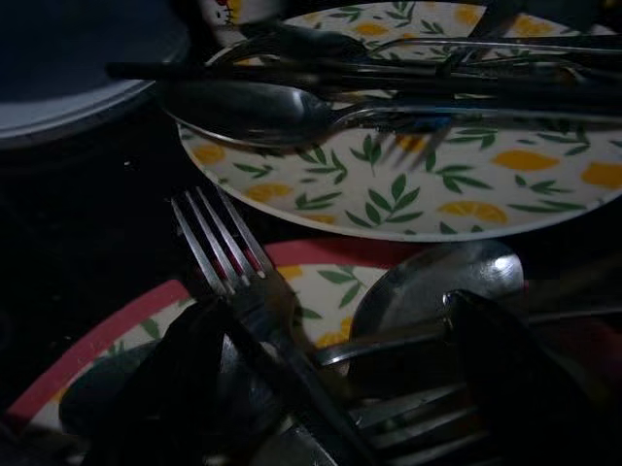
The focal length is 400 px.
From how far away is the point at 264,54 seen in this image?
0.20 m

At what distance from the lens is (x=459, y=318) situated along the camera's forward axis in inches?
4.17

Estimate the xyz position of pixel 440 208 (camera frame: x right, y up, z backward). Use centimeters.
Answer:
(4.0, 0.8, -12.8)

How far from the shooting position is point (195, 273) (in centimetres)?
15.1

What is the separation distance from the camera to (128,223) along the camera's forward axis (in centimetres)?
20.8

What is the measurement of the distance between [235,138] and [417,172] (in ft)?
0.23

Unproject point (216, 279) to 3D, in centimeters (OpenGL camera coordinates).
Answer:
(-3.8, -1.7, -14.8)

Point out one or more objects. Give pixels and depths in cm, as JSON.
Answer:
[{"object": "fork", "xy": [228, 263], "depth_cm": 15.3}, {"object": "spoon", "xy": [437, 292], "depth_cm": 13.4}]

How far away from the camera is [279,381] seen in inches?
4.11

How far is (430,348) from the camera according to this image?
0.11 meters

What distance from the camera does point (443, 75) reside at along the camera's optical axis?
0.17 meters

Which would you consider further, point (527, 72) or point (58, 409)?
point (527, 72)

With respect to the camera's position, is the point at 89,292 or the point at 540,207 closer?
the point at 540,207

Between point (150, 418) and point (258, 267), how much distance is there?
85 millimetres

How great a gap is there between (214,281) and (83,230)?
0.11m

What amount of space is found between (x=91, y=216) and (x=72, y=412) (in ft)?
0.43

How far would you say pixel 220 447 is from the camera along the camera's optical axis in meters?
0.11
